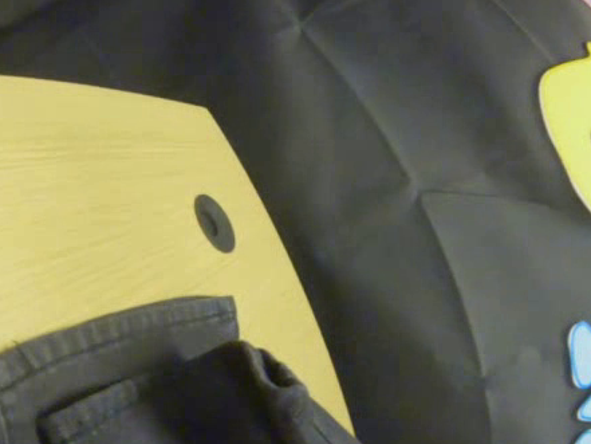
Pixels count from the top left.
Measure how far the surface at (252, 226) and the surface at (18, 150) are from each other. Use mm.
304 mm.

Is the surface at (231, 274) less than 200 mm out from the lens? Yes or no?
No.

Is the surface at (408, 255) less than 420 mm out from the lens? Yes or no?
No.

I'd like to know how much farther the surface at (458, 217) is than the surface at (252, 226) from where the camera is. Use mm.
152 mm.

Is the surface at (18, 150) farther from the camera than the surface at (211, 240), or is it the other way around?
The surface at (211, 240).

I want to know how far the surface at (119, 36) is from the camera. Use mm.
900 mm.

